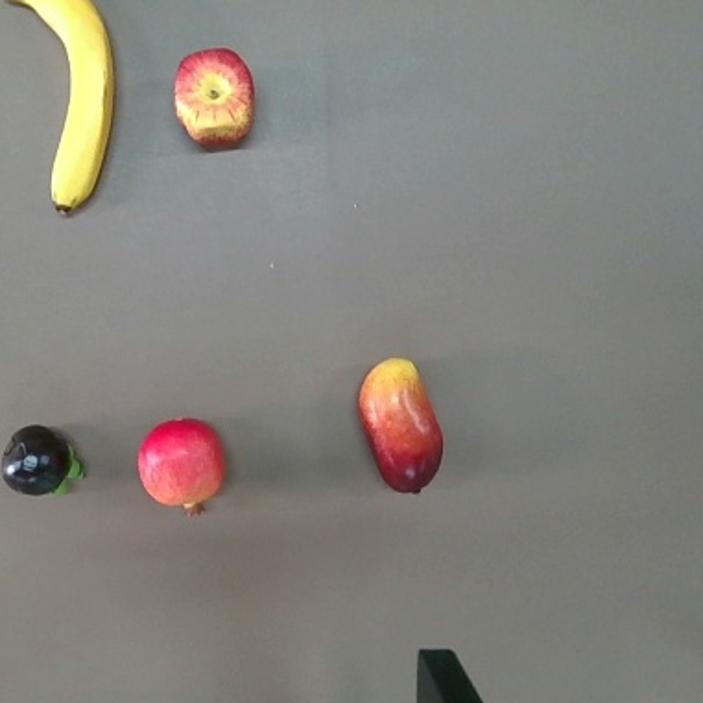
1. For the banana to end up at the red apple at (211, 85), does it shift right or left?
right
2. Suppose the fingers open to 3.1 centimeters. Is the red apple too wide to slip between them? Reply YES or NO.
YES
